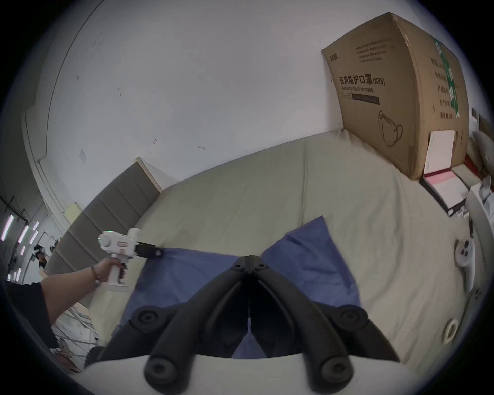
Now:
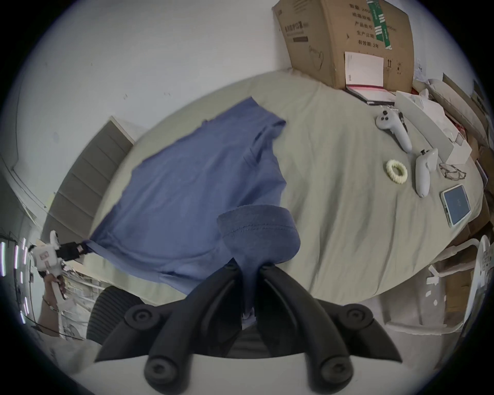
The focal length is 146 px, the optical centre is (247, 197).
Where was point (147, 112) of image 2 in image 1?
[177, 163]
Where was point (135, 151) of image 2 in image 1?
[160, 209]
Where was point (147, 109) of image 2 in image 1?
[178, 160]
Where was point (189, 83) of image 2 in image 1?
[227, 139]
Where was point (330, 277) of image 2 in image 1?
out of view
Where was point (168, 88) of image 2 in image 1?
[202, 141]
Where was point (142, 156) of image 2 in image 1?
[166, 230]
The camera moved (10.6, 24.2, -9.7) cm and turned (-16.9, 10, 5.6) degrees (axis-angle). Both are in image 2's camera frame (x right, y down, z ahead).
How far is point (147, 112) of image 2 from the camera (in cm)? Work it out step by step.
Same point in image 1: (177, 163)
Lens distortion: too large to triangulate
Depth by eye: about 90.1 cm
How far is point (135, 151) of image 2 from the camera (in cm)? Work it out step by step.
Same point in image 1: (160, 209)
Lens distortion: too large to triangulate
Depth by eye: about 82.3 cm
